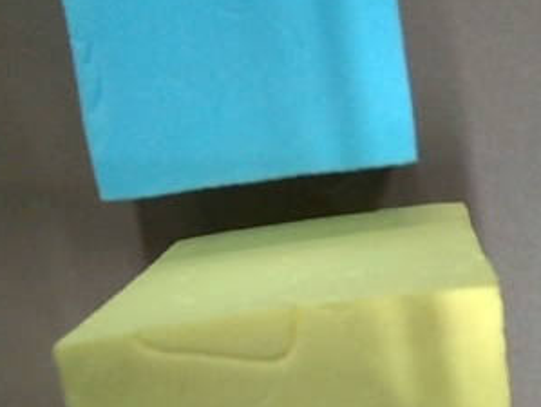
- The spot at (480, 362) from the spot at (176, 333), distance (inches)? Just the number.
= 1.7
- Say the depth of the spot at (429, 225). Give it in inches. Just the number.
= 5.6
- Estimate how far from the lens the spot at (377, 33) is. Give it in inches. Just the number.
= 4.7
